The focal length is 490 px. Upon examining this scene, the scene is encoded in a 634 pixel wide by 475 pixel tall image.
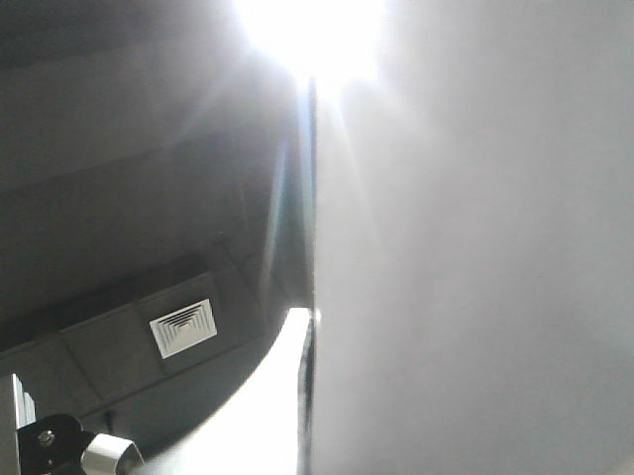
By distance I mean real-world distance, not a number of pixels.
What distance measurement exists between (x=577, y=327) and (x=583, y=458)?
0.019 m

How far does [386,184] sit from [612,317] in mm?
33

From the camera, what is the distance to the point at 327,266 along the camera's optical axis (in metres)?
0.131

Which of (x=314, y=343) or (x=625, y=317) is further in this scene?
(x=314, y=343)

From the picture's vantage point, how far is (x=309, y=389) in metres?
0.100

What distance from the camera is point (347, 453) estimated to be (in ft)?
0.211

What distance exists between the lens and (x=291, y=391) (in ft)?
0.261

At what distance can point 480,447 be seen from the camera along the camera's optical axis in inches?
2.53

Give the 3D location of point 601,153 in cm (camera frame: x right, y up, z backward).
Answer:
(3.1, 0.7, -5.3)

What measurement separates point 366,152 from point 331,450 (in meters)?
0.063

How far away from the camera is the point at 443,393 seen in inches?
4.28

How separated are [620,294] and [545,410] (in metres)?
0.017

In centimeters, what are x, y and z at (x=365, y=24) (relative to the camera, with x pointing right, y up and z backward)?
(0.6, 2.3, -5.6)

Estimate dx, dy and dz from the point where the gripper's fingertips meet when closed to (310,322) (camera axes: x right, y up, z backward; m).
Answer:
(-0.001, 0.008, 0.013)

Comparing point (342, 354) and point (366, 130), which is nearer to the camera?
point (366, 130)

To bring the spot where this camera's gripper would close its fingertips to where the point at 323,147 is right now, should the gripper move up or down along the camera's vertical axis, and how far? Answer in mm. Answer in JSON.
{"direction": "up", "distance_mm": 39}

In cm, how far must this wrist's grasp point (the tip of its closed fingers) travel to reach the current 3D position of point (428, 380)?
3.0

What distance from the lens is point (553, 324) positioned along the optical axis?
60mm

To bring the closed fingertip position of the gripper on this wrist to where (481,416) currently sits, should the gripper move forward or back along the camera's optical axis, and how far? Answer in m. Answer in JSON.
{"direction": "forward", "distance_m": 0.125}

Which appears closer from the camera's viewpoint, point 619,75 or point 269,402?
point 619,75

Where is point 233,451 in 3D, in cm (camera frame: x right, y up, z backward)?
(-1.1, -2.9, -6.3)

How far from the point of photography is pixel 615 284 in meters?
0.060

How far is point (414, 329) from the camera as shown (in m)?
0.109

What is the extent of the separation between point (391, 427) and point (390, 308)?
45 millimetres
